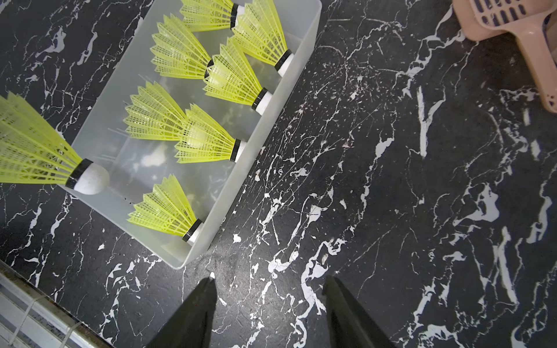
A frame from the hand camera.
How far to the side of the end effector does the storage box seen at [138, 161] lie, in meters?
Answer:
Left 0.179 meters
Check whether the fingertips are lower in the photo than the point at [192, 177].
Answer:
Yes
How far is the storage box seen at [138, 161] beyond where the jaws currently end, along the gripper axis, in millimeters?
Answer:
178 millimeters
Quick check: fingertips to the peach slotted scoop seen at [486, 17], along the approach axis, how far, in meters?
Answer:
0.225 meters
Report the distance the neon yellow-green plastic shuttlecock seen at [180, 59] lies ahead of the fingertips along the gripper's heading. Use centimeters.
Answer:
18.8 centimeters
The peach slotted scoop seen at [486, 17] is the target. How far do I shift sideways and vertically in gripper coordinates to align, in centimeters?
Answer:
Right 25.4 centimeters, up 14.2 centimeters
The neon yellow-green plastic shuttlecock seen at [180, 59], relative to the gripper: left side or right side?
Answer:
Left
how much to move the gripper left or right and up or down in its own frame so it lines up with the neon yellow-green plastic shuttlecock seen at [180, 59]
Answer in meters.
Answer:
Left 0.103 meters, up 0.100 meters
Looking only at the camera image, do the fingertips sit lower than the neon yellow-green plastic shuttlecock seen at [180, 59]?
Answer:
Yes
